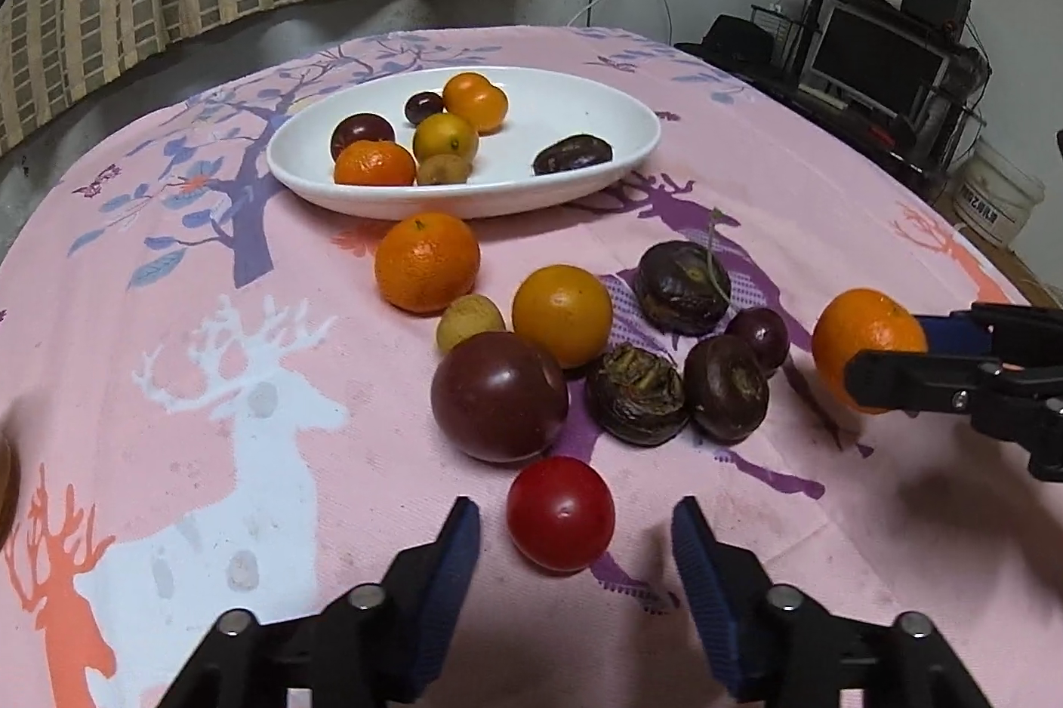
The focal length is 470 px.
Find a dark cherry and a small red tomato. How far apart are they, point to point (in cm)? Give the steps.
Dark cherry: pixel (368, 127), depth ≈ 21.6 cm
Small red tomato: pixel (557, 505), depth ≈ 11.7 cm
Offset across the image ≈ 21.4 cm
Depth offset = 21.6 - 11.7 = 9.9 cm
Straight-line distance = √(offset across the image² + depth offset²) = √(21.4² + 9.9²) = 23.6 cm
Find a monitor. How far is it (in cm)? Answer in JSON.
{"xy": [880, 66], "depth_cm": 91.8}
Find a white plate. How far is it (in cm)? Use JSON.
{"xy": [553, 106], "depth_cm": 32.7}
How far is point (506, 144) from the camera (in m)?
0.281
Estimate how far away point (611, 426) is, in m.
0.151
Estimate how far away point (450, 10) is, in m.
0.780
